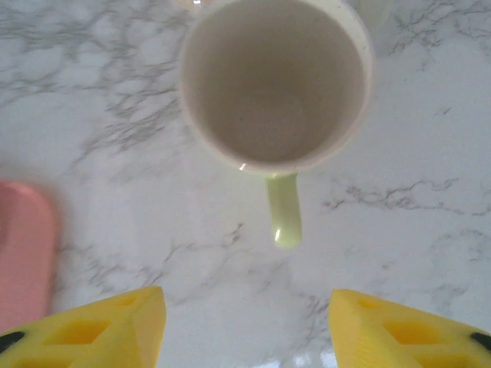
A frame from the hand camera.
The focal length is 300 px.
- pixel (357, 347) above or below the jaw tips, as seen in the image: below
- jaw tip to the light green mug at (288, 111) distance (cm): 15.9
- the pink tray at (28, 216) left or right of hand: left
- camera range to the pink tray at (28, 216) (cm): 23.2
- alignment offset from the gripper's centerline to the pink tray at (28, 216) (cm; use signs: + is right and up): -17.1, -4.6
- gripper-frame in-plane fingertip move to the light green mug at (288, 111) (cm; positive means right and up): 2.9, 3.0
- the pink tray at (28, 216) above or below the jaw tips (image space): above
